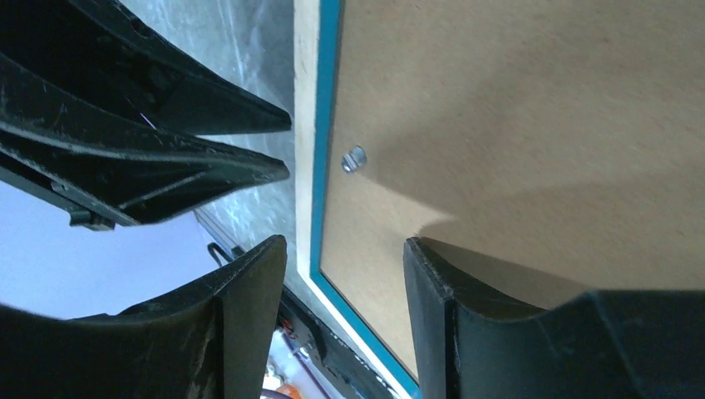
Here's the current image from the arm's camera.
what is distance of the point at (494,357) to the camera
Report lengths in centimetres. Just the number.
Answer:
5.3
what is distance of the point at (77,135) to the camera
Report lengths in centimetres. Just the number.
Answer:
12.5
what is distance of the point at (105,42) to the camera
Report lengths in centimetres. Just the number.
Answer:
14.3
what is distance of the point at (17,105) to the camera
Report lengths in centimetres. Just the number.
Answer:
11.1
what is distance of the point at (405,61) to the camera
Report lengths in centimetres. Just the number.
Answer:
11.6
